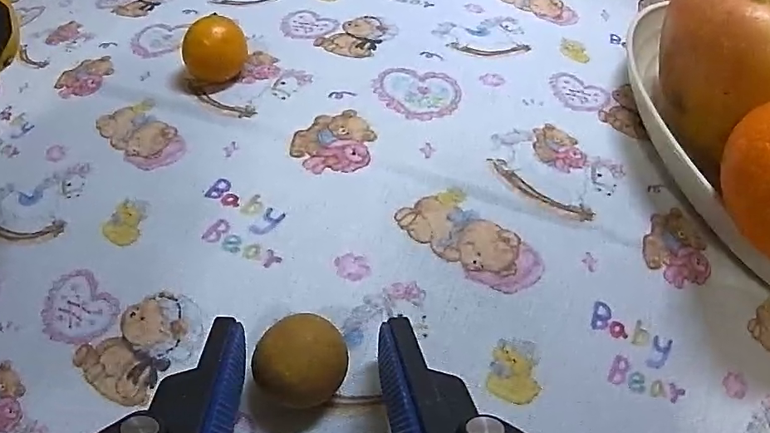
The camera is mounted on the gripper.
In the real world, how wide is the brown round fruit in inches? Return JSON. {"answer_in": 0.9}
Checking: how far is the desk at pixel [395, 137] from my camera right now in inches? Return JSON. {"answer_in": 7.3}
